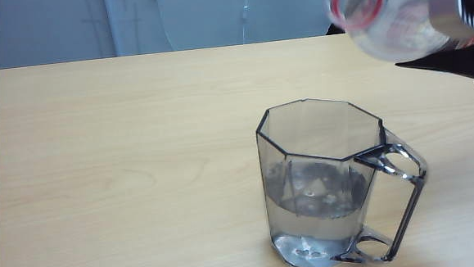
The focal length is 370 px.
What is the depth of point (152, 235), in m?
0.298
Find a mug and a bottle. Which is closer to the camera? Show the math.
Mug: at (322, 147), depth ~ 27.6 cm
Bottle: at (381, 8), depth ~ 22.2 cm
Depths: 22.2 < 27.6
Answer: bottle
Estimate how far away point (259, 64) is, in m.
0.623
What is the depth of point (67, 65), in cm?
62.0
